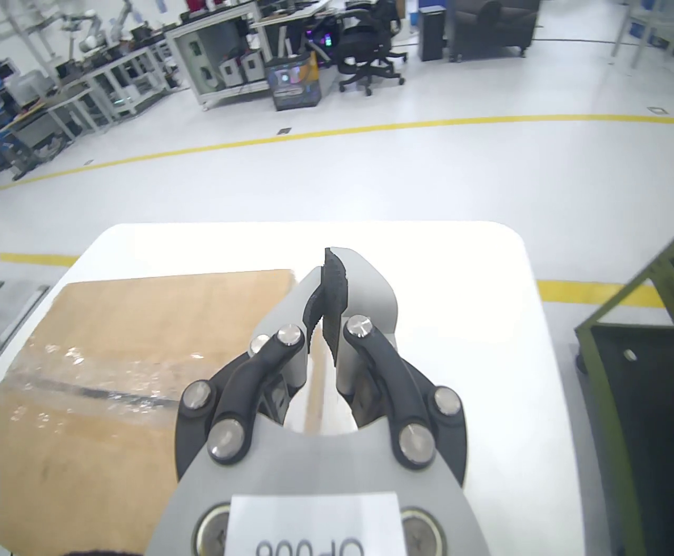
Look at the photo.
Q: Where along the depth axis is the point at 389,39, counting from the camera?
A) 20 ft
B) 7 ft
C) 12 ft
D) 33 ft
A: B
Q: I'm wondering how far the point at 285,136 is from the point at 329,237.
A) 15 ft
B) 23 ft
C) 7 ft
D) 10 ft
A: C
Q: Depth estimate for the point at 339,67, please.
A) 8 ft
B) 2 ft
C) 4 ft
D) 16 ft
A: A
Q: How far from the camera would you say the point at 285,136 is?
A) 7 ft
B) 4 ft
C) 2 ft
D) 13 ft
A: A
Q: Report the depth value at the point at 166,173.
A) 15 ft
B) 7 ft
A: B
